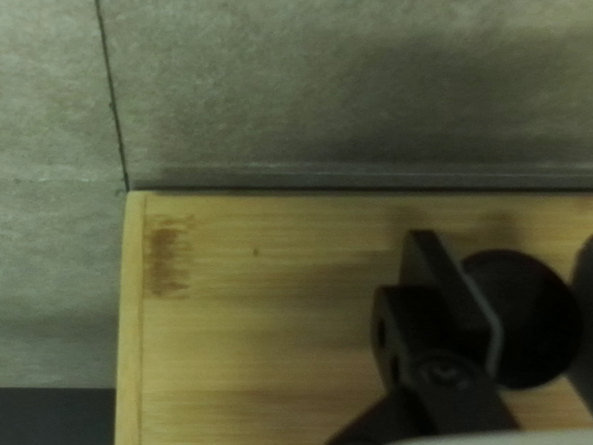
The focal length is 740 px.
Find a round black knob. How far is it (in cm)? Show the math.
Position in the image: (523, 318)
Edge pixels: (509, 249), (548, 381)
Size in the image = √((548 - 509)² + (381 - 249)²) = 138 px
Real size ≈ 2.9 cm
Distance from the camera = focal length · real size / size in the image = 740 · 2.9 / 138 = 15.6 cm
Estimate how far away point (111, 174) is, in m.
0.201
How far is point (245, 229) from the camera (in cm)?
18.4
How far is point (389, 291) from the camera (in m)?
0.146
